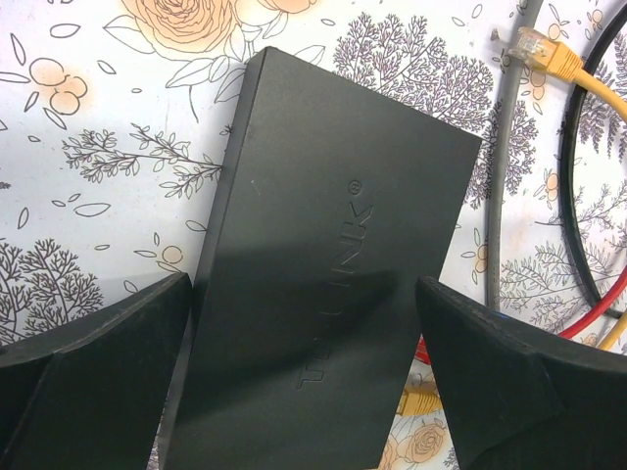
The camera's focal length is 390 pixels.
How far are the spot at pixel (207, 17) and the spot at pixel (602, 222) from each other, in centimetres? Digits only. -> 26.5
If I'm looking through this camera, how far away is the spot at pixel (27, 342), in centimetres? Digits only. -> 8.2
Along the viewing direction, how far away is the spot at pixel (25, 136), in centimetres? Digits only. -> 12.3
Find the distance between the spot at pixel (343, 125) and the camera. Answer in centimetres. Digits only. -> 13.7
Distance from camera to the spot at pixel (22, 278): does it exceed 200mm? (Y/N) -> N
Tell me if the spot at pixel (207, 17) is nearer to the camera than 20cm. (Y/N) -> Y
